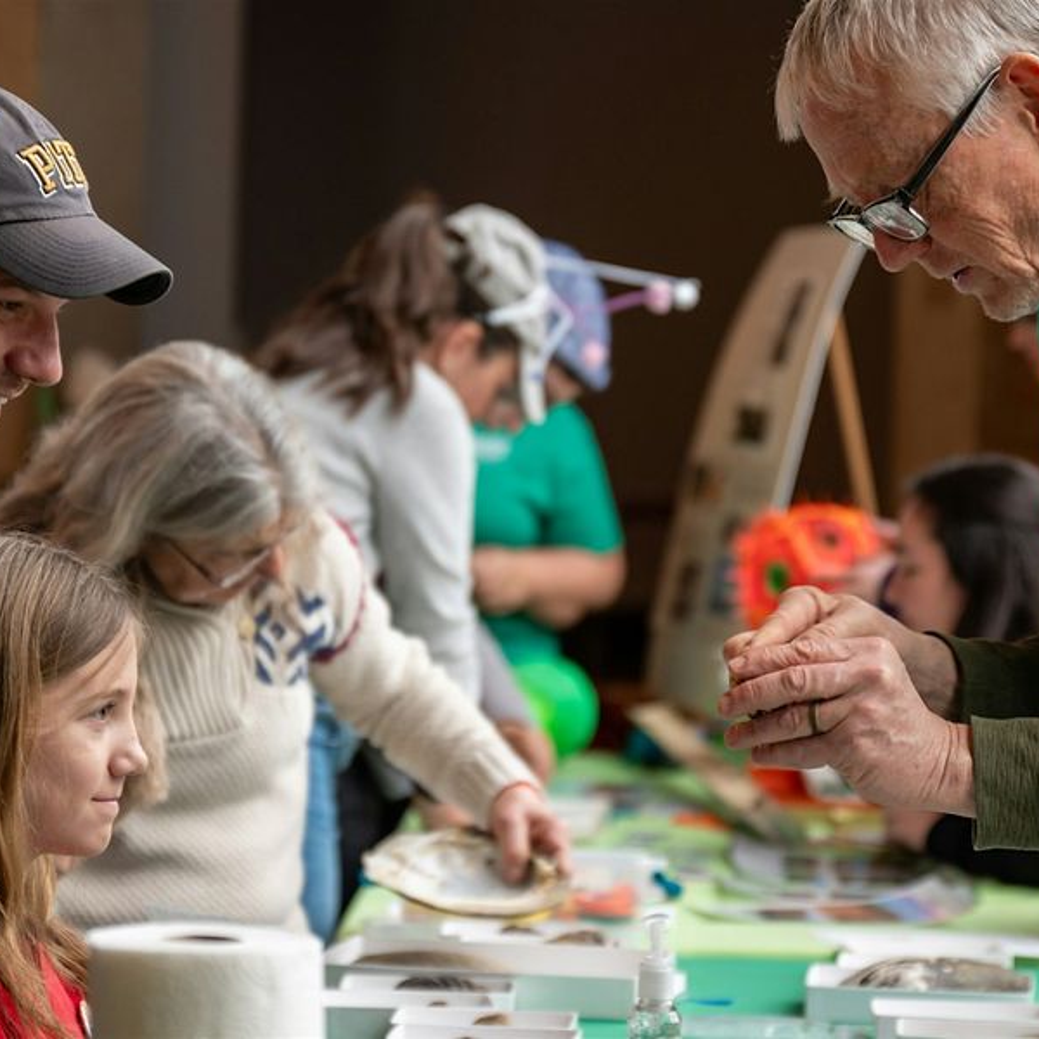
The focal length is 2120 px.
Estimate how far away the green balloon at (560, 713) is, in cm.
449.2
